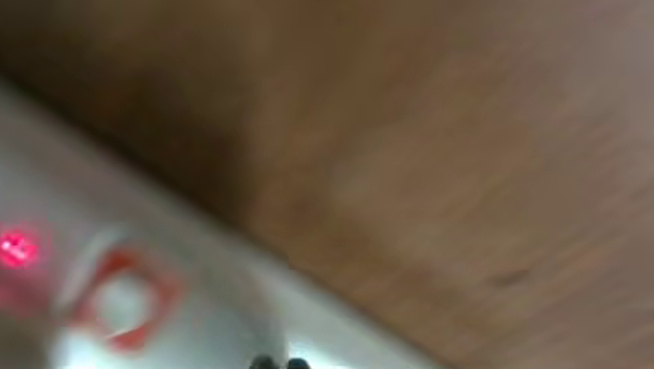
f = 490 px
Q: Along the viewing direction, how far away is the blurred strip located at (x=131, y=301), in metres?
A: 0.097 m.
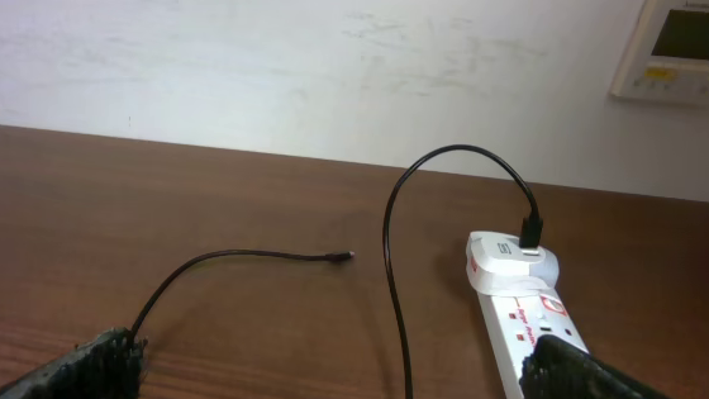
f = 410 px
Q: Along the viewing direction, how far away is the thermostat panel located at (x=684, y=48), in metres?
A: 0.514 m.
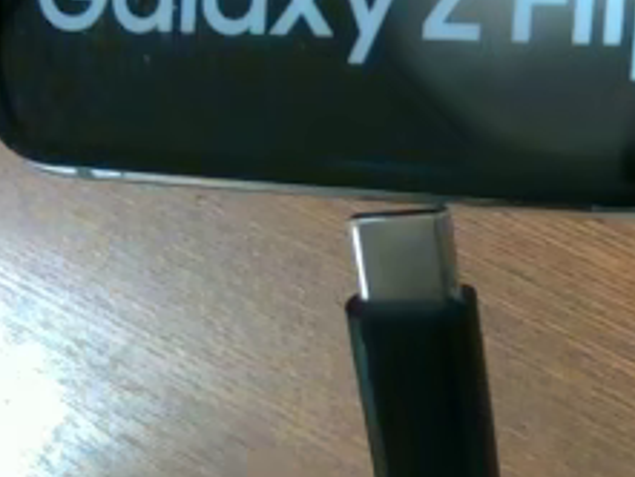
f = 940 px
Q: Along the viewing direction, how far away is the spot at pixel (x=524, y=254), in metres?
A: 0.286 m.
